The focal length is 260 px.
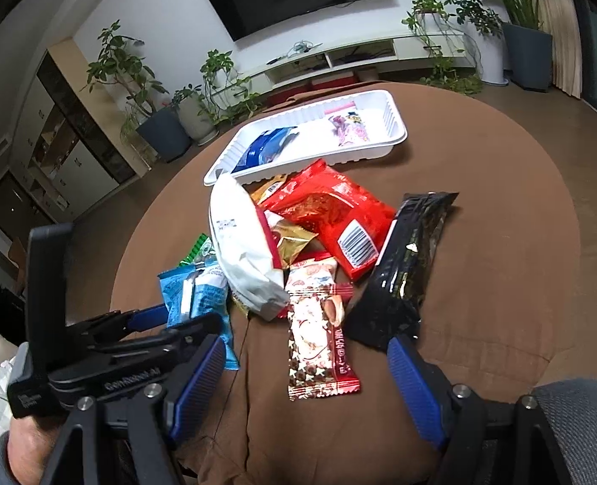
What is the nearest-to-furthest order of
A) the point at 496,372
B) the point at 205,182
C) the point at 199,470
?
the point at 496,372, the point at 199,470, the point at 205,182

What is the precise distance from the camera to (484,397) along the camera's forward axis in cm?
10.1

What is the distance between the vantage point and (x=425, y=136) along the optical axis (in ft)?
0.899

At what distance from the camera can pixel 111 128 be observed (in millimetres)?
2084

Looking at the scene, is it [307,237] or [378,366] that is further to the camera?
[307,237]

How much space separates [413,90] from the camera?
0.377 m

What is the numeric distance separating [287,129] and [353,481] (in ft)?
1.382

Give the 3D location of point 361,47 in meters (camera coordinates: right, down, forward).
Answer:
(0.444, -1.458, 1.492)

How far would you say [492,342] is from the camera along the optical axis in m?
0.118

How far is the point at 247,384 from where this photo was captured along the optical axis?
0.547ft

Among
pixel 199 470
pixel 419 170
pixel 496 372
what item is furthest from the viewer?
pixel 419 170

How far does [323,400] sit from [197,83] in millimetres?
2470

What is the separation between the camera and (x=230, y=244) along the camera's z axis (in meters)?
0.189

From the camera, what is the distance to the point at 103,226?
2.240 metres

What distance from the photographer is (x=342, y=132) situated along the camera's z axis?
12.05 inches

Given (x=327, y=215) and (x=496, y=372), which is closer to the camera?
(x=496, y=372)

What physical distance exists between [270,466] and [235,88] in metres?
2.182

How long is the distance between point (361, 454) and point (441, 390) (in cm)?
8.8

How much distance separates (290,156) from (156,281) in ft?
0.809

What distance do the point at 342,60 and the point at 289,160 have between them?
6.045ft

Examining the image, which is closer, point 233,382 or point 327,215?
point 233,382

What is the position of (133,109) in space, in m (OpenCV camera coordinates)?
(-1.633, -1.368, 1.976)

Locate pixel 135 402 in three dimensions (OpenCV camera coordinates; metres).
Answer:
(-0.050, 0.047, 0.057)
